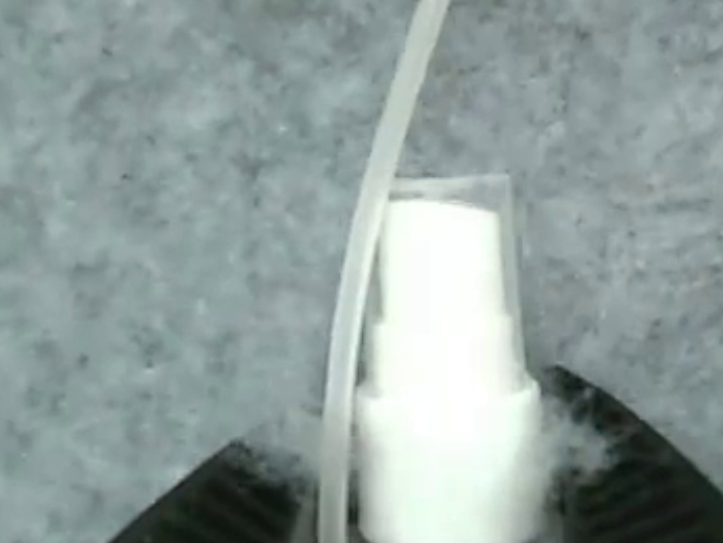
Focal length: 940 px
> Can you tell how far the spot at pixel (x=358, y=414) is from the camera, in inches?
The spot at pixel (x=358, y=414) sits about 4.2 inches away.
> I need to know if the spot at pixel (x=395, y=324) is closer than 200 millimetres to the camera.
yes
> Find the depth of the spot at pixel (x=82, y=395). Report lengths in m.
Its depth is about 0.113 metres.
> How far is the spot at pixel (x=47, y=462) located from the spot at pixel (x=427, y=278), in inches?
2.0 inches or so.
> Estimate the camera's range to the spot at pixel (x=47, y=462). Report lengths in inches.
That's 4.5 inches.
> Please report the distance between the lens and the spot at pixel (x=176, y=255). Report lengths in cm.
10.8 centimetres, roughly.
